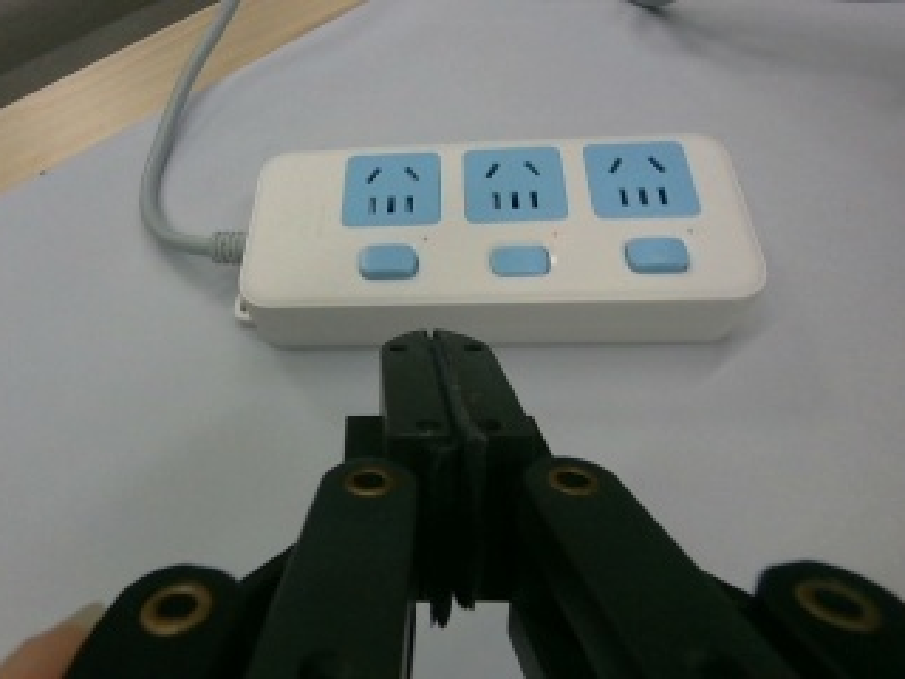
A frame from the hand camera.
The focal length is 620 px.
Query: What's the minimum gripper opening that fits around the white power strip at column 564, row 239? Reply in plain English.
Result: roughly 2.8 inches
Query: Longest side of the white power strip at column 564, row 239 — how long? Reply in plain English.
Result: close to 6.6 inches
